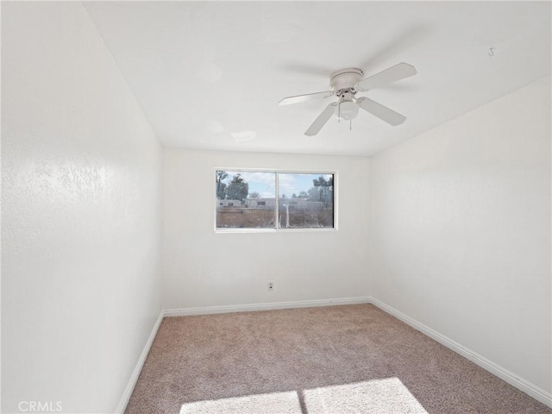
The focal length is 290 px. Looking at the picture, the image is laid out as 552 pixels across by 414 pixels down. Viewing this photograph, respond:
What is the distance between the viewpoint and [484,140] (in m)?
2.46

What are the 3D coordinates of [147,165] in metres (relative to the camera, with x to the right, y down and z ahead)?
(-1.21, -0.39, 2.72)

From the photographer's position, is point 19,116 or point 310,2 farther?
point 310,2

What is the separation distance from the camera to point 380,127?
2928 mm

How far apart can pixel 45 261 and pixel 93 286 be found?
489 mm

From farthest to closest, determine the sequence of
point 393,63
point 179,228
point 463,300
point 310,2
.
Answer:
point 179,228 → point 463,300 → point 393,63 → point 310,2

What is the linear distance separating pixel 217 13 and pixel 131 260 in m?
1.73

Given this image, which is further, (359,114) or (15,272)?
(359,114)

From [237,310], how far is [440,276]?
246cm

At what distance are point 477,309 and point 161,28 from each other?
10.1 ft

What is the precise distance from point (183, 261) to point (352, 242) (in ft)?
7.80

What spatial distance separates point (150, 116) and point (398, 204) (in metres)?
2.95

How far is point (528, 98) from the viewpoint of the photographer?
6.88 feet

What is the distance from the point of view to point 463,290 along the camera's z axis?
265 centimetres

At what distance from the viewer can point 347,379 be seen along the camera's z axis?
2.33 m

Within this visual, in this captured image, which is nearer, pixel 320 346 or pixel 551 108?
pixel 551 108

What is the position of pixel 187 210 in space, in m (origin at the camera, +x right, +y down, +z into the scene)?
(-1.15, 0.05, 3.77)

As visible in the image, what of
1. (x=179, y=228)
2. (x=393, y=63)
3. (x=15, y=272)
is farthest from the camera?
(x=179, y=228)

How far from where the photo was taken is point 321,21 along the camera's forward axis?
1.36 m

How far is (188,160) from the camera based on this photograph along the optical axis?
12.4 ft

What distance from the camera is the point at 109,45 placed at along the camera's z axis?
1.52m

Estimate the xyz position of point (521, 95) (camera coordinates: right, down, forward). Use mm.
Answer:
(1812, -825, 2141)

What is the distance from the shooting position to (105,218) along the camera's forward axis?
5.23ft
